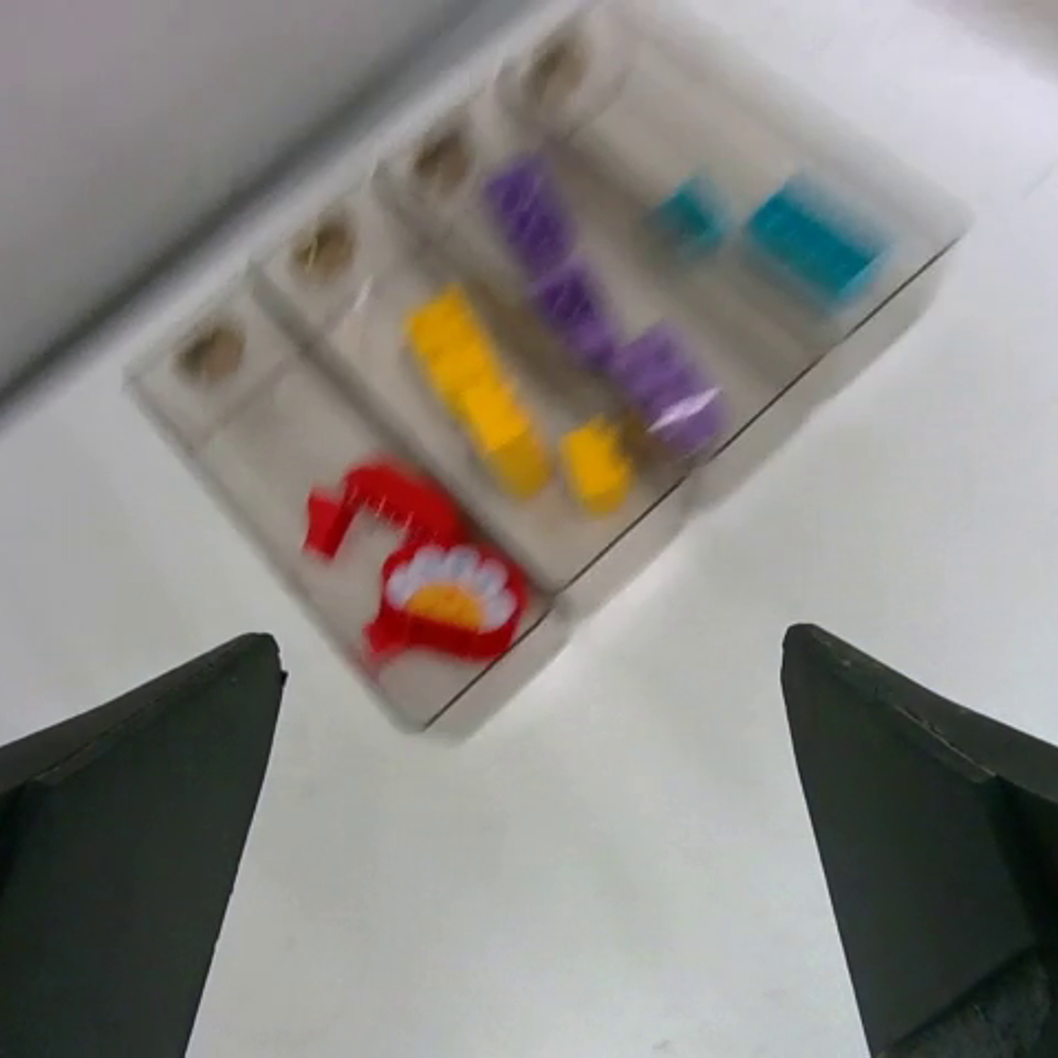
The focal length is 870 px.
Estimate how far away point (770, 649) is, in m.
0.39
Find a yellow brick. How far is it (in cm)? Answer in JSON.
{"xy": [596, 463], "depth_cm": 38.9}
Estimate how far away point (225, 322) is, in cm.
43.7
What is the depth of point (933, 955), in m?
0.09
